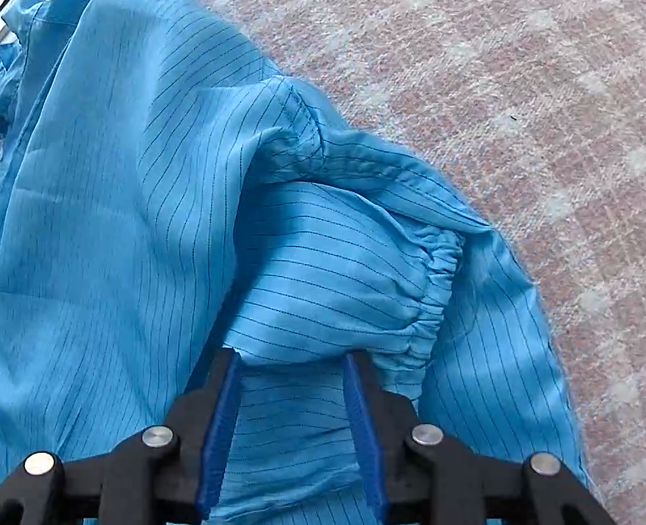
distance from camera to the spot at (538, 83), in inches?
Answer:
About 5.8 inches
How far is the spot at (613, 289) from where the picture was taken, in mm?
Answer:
About 127 millimetres
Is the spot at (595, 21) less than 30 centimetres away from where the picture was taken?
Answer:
Yes
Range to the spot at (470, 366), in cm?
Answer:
About 12.4 centimetres
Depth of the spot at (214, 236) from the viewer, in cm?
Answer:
About 12.9 centimetres
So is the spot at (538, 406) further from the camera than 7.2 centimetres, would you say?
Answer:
Yes
